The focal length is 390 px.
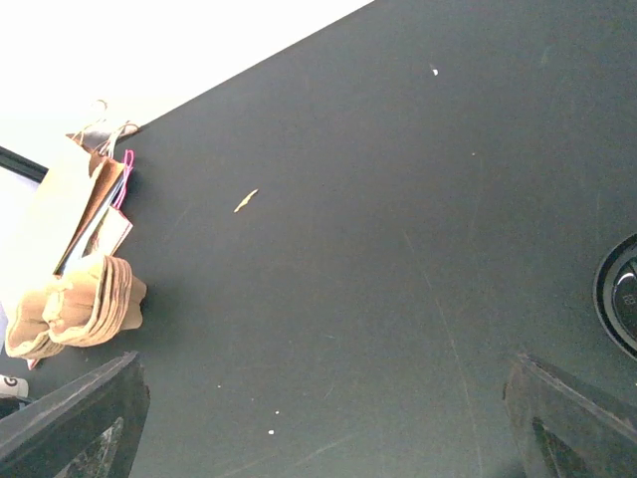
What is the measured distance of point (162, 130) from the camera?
65.5cm

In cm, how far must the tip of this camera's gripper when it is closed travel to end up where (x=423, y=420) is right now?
23.0

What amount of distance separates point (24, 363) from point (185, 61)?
21.65 inches

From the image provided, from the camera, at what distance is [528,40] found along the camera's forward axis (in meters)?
0.35

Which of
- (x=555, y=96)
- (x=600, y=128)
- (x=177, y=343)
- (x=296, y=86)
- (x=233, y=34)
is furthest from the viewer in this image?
(x=233, y=34)

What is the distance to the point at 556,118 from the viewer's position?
0.32 meters

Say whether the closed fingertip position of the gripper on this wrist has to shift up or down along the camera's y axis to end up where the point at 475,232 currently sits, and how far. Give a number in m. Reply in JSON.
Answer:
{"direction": "up", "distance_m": 0.040}

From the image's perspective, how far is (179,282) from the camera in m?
0.49

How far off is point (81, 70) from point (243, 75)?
268 mm

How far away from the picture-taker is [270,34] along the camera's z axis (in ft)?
1.81

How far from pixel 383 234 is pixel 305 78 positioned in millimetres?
261

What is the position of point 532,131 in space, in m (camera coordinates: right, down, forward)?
(0.181, -0.090, 0.321)

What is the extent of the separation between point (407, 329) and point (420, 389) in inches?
1.86

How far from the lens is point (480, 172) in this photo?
333mm

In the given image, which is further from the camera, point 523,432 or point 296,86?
point 296,86

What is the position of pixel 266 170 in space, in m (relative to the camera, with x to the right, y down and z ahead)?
(-0.059, -0.085, 0.479)

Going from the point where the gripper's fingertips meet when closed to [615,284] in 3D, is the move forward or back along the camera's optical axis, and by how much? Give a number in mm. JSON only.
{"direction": "forward", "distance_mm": 129}

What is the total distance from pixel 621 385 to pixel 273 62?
0.53m

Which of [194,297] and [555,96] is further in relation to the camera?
[194,297]

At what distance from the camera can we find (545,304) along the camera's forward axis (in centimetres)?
27.2

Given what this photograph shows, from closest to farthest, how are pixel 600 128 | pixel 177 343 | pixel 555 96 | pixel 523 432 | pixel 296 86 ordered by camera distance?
pixel 523 432, pixel 600 128, pixel 555 96, pixel 177 343, pixel 296 86

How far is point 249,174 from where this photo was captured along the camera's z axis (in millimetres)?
493

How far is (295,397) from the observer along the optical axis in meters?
0.35

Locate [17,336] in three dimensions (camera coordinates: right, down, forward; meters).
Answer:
(-0.390, 0.126, 0.505)

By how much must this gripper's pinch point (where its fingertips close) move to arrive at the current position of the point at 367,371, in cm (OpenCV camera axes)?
(4.1, 7.6, 22.7)

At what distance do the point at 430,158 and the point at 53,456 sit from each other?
35.4 cm

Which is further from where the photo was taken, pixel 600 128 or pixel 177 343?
pixel 177 343
